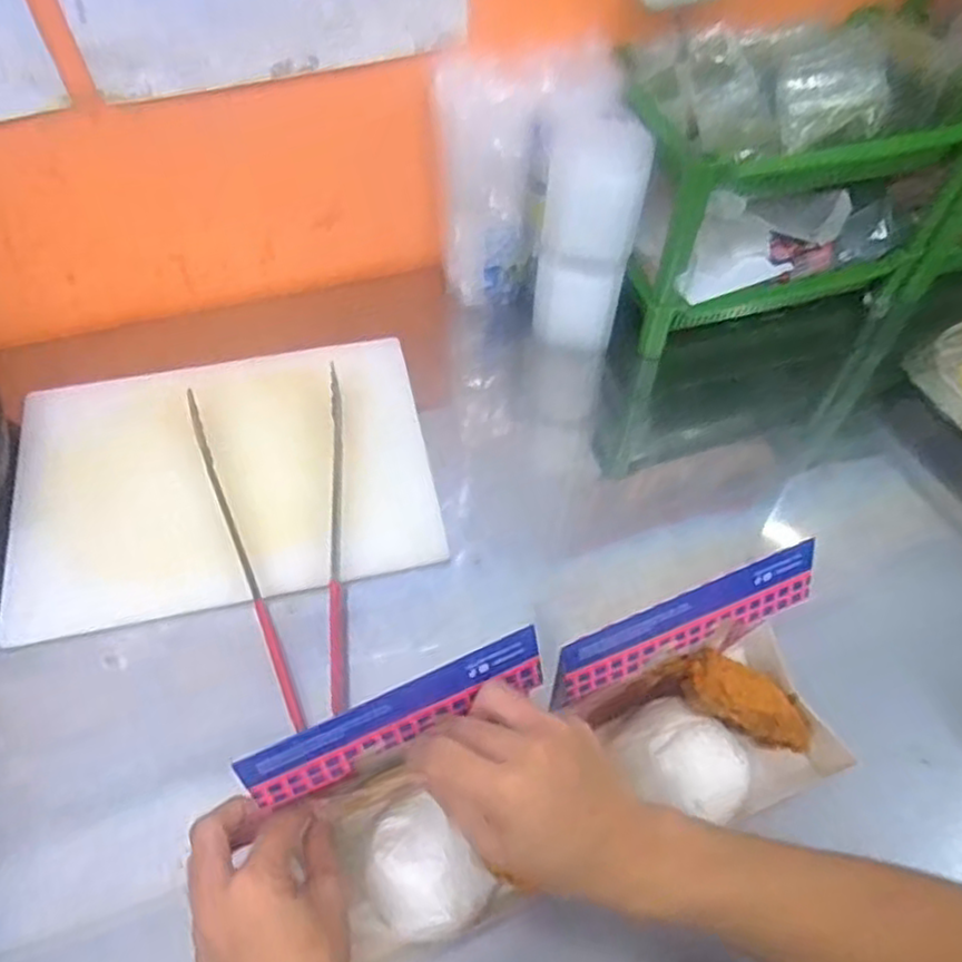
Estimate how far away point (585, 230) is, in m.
0.661
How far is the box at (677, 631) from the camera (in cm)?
50.0
